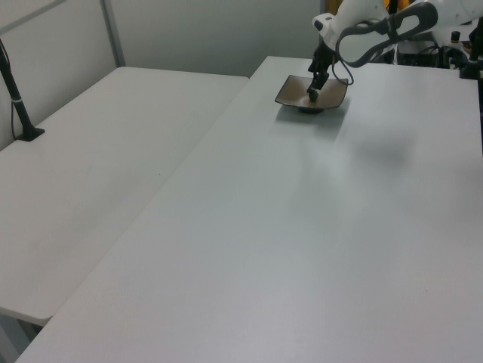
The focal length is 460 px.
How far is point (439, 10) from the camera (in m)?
0.999
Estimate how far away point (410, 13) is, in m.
1.026
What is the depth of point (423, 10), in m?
1.008
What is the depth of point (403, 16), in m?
1.036
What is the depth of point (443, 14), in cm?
100.1
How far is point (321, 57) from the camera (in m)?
1.330
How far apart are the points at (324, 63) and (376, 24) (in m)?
0.269
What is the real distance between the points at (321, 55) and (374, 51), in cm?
23.4
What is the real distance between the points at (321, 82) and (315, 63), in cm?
12.1
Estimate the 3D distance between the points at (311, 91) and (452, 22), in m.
0.478
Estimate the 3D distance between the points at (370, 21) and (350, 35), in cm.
8.6
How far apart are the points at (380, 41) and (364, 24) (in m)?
0.090
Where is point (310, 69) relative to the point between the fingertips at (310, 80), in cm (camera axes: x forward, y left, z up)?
2.0, -0.3, 3.8
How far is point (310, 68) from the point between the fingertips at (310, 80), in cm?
4.4
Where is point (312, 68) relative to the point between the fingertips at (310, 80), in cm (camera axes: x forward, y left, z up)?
1.4, -0.9, 4.1
